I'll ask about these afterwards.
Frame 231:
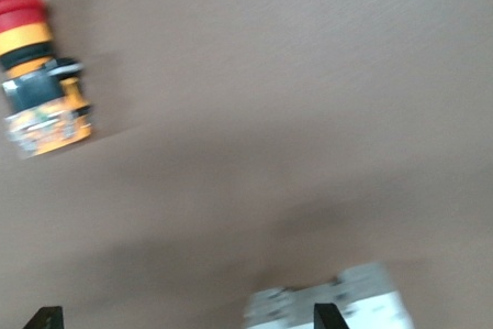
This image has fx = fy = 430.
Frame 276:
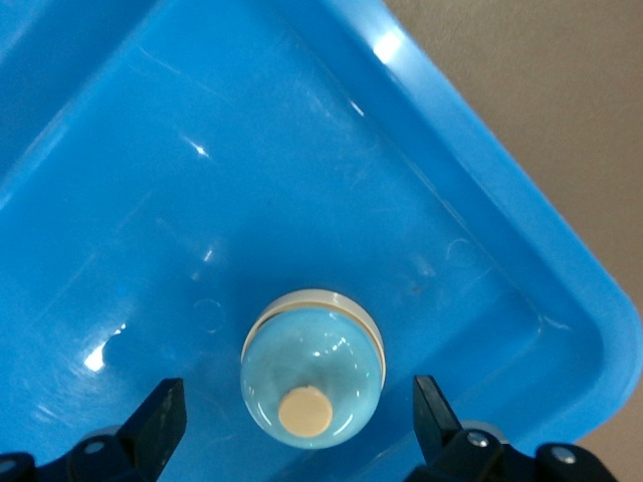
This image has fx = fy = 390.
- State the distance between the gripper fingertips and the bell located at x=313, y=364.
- 21 millimetres
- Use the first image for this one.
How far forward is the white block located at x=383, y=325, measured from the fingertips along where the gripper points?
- 38 millimetres
